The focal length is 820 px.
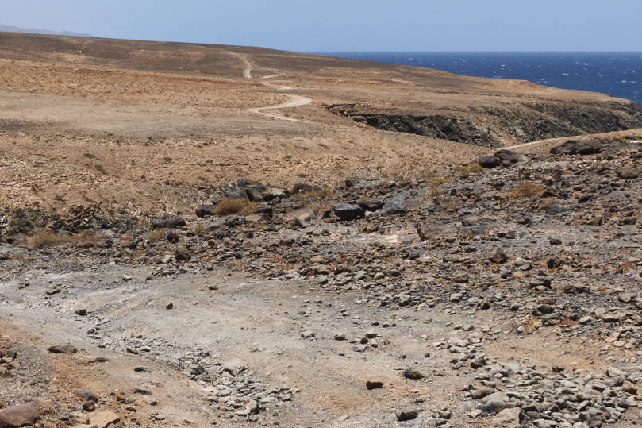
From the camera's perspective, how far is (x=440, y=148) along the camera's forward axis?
41279mm

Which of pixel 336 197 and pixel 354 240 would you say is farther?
pixel 336 197

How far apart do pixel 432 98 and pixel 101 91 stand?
1042 inches

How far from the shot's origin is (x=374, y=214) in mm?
21685

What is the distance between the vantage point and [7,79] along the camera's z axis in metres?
52.1

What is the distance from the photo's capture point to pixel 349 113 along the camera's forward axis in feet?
173

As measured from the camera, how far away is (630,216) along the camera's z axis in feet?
61.0

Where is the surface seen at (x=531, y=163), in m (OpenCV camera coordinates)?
(6.74, -1.61, 27.79)

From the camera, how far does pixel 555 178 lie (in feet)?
77.4

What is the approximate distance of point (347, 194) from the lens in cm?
2546

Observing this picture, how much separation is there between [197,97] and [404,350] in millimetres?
42493

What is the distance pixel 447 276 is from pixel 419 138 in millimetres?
29757

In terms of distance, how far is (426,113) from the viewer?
5493 cm

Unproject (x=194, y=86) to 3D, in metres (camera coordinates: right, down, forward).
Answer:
(-9.37, -9.29, 59.53)

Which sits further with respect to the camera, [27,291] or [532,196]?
[532,196]

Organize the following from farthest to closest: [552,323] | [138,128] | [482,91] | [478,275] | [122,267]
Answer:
[482,91] > [138,128] > [122,267] > [478,275] > [552,323]

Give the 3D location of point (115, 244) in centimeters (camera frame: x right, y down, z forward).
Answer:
(-535, 78, 2074)

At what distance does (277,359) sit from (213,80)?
5779cm

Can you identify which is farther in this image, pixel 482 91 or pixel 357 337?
pixel 482 91

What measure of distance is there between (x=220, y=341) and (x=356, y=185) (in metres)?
15.7

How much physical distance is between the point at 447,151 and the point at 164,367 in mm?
30452

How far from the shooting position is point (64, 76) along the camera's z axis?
184 feet

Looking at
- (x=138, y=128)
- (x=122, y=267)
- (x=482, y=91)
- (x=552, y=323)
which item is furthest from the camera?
(x=482, y=91)
